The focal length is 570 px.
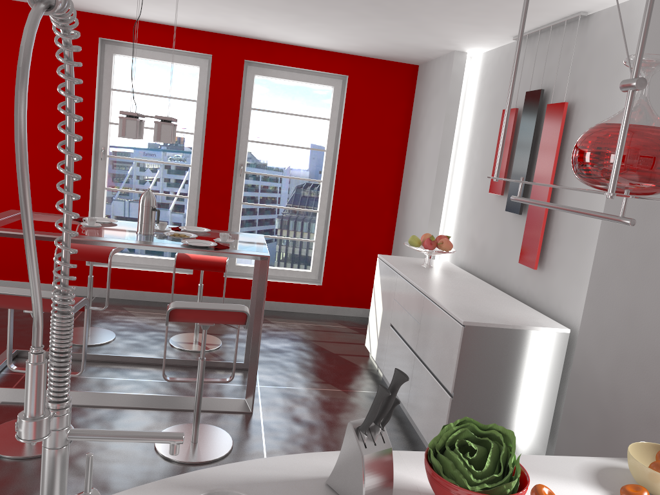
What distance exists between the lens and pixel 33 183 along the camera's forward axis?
5261 millimetres

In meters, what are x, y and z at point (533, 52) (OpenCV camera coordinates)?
(1.38, -1.31, 3.85)

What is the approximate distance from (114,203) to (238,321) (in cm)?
322

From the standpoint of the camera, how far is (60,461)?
928 millimetres

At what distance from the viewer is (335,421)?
11.7ft

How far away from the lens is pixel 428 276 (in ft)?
13.2

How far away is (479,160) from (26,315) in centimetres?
393

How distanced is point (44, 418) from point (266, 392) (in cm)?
316

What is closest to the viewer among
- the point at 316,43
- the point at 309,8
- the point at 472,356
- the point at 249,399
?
the point at 472,356

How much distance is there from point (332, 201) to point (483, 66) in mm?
1934

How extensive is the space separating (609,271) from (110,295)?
14.8ft

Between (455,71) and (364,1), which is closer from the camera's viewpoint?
(364,1)

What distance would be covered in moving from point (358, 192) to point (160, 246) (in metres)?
2.85

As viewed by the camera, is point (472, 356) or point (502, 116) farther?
point (502, 116)

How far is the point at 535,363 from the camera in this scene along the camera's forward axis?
3.04 m

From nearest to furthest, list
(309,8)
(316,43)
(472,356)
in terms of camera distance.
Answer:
(472,356)
(309,8)
(316,43)

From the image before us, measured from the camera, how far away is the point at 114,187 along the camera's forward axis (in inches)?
217

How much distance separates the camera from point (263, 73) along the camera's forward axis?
5.51m

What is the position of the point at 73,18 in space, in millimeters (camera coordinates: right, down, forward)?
(-340, -304, 759)

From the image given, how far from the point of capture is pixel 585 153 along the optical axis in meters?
1.11

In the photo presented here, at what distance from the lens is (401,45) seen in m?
4.79

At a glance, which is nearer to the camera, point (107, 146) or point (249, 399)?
point (249, 399)

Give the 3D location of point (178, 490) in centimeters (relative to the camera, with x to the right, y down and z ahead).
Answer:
(-33, 53, 124)
